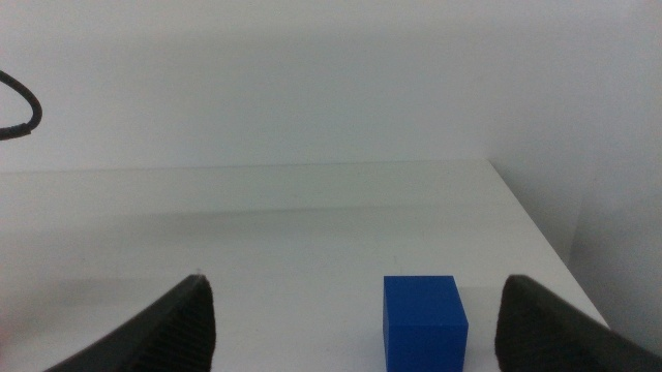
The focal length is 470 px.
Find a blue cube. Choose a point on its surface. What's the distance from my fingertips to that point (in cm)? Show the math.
Where the fingertips would meet: at (353, 314), depth ≈ 11.9 cm
Blue cube: at (424, 321), depth ≈ 29.5 cm
Ahead = object depth − fingertip depth = 29.5 − 11.9 = 17.6 cm
Right of the fingertips ≈ 5.6 cm
Down from the fingertips ≈ 5.2 cm
Straight-line distance = √(ahead² + right² + down²) = √(17.6² + 5.6² + 5.2²) = 19.2 cm
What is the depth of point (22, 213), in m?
0.553
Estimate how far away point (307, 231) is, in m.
0.495
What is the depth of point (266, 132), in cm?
62.9
